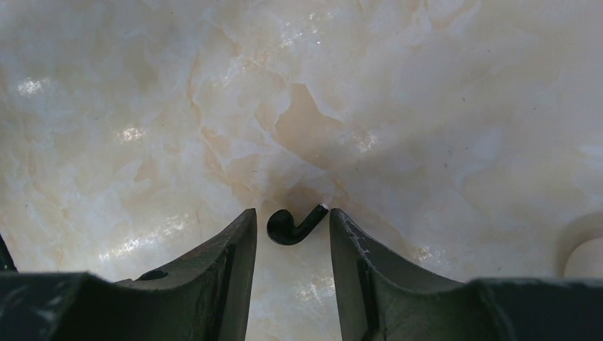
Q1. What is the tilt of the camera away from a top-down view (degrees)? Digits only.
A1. 18

